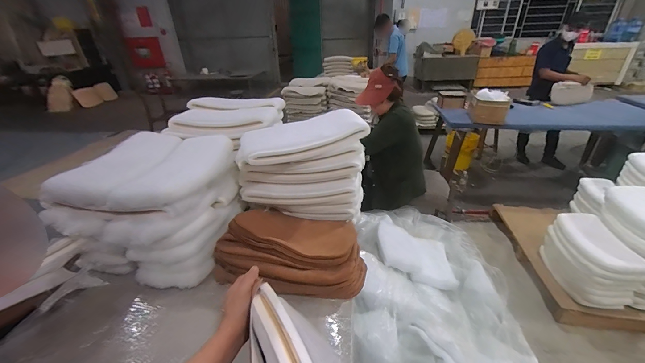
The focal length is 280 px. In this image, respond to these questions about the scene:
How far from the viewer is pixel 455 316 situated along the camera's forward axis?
4.216 ft

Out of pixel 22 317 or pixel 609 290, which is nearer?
pixel 22 317

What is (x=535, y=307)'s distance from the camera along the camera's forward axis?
5.006ft

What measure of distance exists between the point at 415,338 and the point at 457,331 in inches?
7.86

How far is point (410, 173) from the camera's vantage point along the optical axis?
1.73m

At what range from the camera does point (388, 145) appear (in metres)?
1.75

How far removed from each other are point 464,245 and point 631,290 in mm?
742

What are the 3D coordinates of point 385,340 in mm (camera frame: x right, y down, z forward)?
(242, 606, 1059)

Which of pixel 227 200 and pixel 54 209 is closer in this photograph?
pixel 54 209

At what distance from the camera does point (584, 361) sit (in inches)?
51.99

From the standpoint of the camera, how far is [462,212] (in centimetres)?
242.8

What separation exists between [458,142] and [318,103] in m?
1.41

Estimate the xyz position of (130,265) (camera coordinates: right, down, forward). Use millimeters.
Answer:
(-665, 291, 971)

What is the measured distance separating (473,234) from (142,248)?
2.17m

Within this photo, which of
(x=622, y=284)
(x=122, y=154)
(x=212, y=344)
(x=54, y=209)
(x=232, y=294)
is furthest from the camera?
(x=622, y=284)

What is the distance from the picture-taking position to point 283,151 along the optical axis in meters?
0.99

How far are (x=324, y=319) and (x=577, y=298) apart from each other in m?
1.46

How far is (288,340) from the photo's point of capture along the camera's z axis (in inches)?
19.18

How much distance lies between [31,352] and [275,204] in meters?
0.80

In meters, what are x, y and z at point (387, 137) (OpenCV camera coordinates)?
(0.409, -0.276, 1.740)

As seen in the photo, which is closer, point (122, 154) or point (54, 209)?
point (54, 209)

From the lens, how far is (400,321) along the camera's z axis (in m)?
1.17

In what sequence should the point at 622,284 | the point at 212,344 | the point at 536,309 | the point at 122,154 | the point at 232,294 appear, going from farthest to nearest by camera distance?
1. the point at 536,309
2. the point at 622,284
3. the point at 122,154
4. the point at 232,294
5. the point at 212,344
